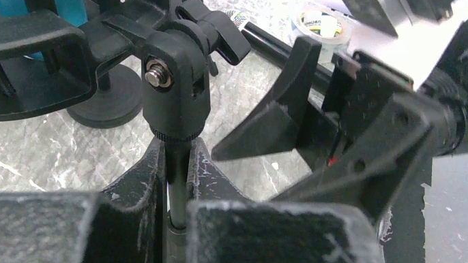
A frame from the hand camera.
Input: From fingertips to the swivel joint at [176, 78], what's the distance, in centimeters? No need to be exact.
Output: 6
